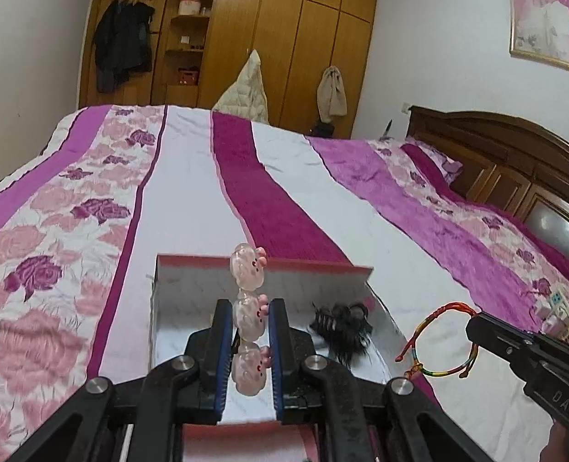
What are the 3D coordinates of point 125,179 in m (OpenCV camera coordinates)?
(-0.385, -0.130, 0.602)

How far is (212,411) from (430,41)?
2566mm

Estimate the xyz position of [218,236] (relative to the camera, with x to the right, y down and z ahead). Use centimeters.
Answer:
(-11.6, 0.9, 48.6)

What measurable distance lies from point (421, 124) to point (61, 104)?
3168 mm

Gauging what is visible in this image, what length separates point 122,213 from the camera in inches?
18.41

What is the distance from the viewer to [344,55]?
2386 mm

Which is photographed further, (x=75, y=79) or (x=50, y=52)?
(x=75, y=79)

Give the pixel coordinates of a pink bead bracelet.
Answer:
(249, 269)

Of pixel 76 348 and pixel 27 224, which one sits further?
pixel 27 224

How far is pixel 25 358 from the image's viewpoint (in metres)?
0.171

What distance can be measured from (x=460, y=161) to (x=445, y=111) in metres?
0.515

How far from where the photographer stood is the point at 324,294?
0.362m

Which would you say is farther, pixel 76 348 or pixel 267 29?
pixel 267 29

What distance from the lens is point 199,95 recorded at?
2.224 m

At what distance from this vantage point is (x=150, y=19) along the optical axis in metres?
2.039

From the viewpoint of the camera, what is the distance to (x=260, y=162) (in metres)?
1.032

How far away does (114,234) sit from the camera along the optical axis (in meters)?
0.392

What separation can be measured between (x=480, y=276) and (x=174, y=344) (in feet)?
2.440

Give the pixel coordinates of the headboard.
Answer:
(528, 168)
